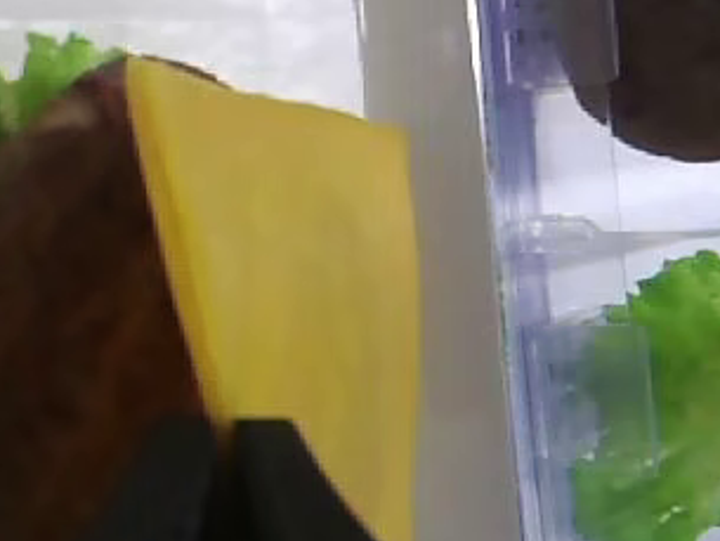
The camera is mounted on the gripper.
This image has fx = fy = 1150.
Of the point at (239,483) and the point at (652,272), the camera is closer to the point at (239,483).
The point at (470,483) is at a depth of 27.0 cm.
Comparing how far the point at (69,461) and the point at (631,476) are from the camera, the nearer is the point at (69,461).
The point at (470,483) and the point at (421,38) sit about 10.1 cm from each other.
